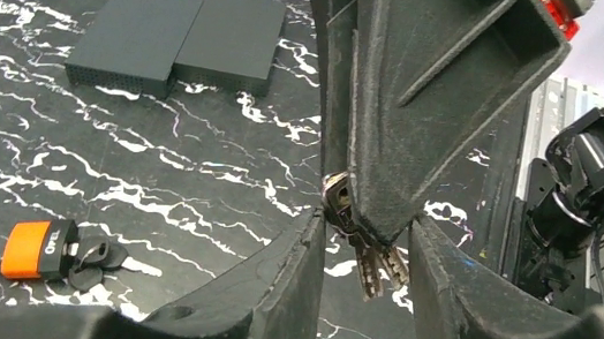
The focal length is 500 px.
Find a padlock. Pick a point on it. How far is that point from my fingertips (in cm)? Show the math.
Where the fingertips would meet: at (364, 219), depth ≈ 14.9 cm
Padlock: at (37, 258), depth ≈ 36.5 cm
Forward = object depth - fingertip depth = 36.5 - 14.9 = 21.6 cm
Right of the fingertips ≈ -24.6 cm
Down from the fingertips ≈ 5.5 cm
Straight-line distance = sqrt(forward^2 + right^2 + down^2) = sqrt(21.6^2 + (-24.6)^2 + 5.5^2) = 33.2 cm
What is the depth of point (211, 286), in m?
0.09
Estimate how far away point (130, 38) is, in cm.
53.9
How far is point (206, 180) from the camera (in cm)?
47.1
